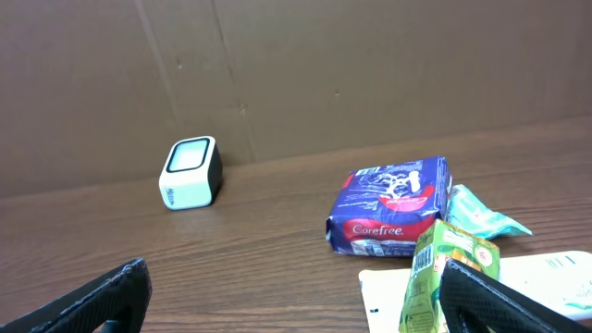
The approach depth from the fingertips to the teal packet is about 8.2 inches.
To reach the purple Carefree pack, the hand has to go right.
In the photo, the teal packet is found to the right of the gripper.
